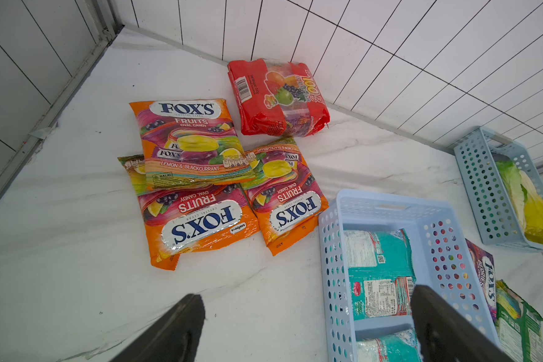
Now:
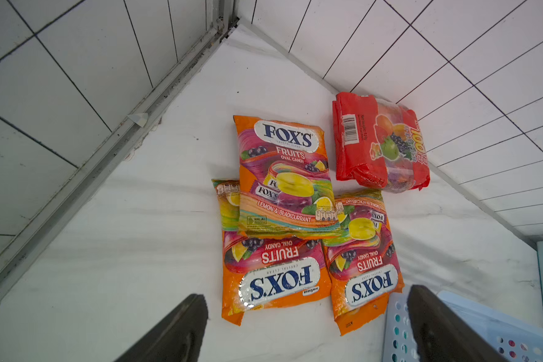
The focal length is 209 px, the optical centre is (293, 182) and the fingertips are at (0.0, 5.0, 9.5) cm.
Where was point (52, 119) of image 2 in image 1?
out of view
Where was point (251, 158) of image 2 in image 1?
[149, 131]
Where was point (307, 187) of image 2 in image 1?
[211, 143]
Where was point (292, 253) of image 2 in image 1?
[208, 199]
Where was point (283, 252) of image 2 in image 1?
[200, 200]
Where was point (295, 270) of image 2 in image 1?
[215, 212]
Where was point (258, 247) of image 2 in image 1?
[173, 201]
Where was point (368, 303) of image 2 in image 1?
[296, 226]
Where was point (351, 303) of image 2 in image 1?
[278, 228]
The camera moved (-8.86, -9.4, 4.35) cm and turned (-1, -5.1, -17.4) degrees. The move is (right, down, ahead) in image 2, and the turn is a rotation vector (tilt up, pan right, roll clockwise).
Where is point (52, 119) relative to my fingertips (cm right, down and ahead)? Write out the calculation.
Match in image 1: out of view, so can't triangulate
Estimated depth ≈ 19.2 cm
Right of the camera ≈ -22.3 cm
Down from the camera ≈ -5.5 cm
From the fingertips = (right, down, depth) − fingertips = (-22.3, -5.5, 19.2) − (0.0, 5.0, 9.5) = (-22.3, -10.5, 9.7) cm
Would closing now pinch that exact spot? no
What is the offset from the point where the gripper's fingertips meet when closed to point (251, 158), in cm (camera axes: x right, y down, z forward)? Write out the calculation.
Match in image 1: (149, 131)
Lens distortion: small
With the camera's turn undone = (149, 131) rotated by (1, 5.1, 17.4) degrees = (195, 94)
Parallax in y = 94 − 158 = -64 px
Pixels from centre = 94 − 182 = -88 px
Depth = (focal length × move down − pixels from centre × move ahead) / parallax = (209 × (-9.4) − (-88) × 4.35) / (-64) = (-1964.6 − (-382.8)) / (-64) = -1581.8 / (-64) = 24.7 cm
Right of the camera ≈ -5.0 cm
Down from the camera ≈ -2.6 cm
From the fingertips = (right, down, depth) − fingertips = (-5.0, -2.6, 24.7) − (0.0, 5.0, 9.5) = (-5.0, -7.6, 15.2) cm
Would closing now pinch that exact spot? no
